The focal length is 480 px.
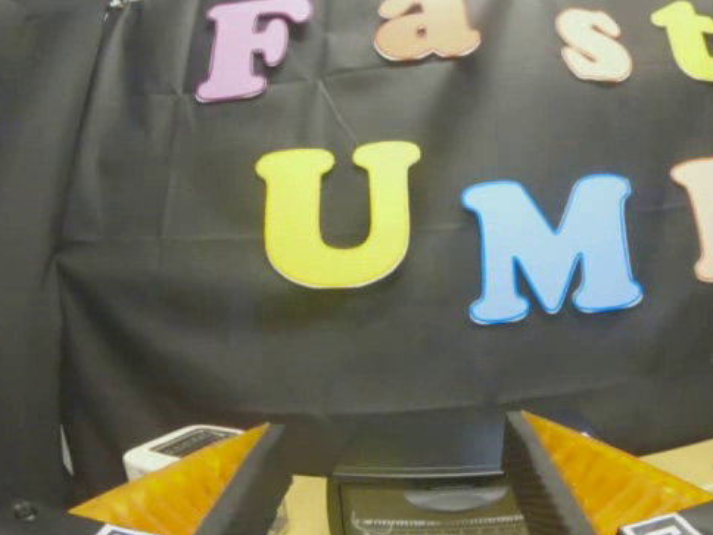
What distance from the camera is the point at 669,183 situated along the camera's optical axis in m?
0.878

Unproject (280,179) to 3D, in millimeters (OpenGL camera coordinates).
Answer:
(-165, 213, -987)

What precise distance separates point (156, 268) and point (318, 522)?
671 mm

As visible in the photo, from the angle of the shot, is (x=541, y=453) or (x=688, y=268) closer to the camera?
(x=541, y=453)

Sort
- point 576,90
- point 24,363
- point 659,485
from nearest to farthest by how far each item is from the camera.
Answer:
point 659,485 < point 24,363 < point 576,90

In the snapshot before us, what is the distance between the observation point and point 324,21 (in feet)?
3.549

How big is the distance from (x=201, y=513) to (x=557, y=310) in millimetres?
893

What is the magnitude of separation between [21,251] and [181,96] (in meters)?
0.588

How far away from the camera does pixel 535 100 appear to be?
0.952 m

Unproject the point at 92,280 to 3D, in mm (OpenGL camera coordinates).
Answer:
(-605, -52, -964)

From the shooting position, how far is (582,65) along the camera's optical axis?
0.943 metres

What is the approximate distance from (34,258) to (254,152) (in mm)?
576

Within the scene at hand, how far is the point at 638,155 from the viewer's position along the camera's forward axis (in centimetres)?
90.1

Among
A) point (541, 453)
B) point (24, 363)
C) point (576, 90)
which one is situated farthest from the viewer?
point (576, 90)

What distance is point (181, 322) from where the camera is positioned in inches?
37.94

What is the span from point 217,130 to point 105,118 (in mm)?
328

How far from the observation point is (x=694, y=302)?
0.820 m

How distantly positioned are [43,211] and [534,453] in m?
1.098

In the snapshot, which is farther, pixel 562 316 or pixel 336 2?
pixel 336 2

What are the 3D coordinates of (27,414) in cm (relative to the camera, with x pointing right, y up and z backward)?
(-69.5, -38.1, -77.8)

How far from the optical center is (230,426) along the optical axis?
0.941 metres

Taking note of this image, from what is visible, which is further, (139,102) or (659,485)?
(139,102)

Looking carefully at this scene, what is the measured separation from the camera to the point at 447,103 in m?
0.979
